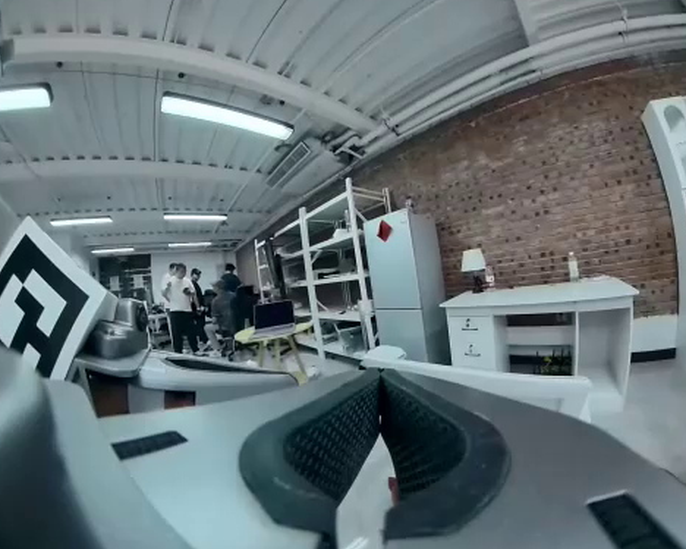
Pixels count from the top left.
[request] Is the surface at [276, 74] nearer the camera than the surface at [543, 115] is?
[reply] Nope
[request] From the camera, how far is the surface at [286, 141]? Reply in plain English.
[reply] From the lens, the surface at [286, 141] is about 2.69 metres away.
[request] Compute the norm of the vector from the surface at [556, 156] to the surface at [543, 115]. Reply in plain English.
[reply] The distance of the surface at [556, 156] from the surface at [543, 115] is about 0.42 metres.
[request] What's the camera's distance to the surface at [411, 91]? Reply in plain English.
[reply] From where the picture was taken, the surface at [411, 91] is about 1.87 metres away.
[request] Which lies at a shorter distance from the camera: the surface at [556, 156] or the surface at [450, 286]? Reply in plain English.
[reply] For the surface at [556, 156] versus the surface at [450, 286], closer to the camera is the surface at [556, 156].
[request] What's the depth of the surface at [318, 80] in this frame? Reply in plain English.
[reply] By my estimate, the surface at [318, 80] is 1.73 metres from the camera.
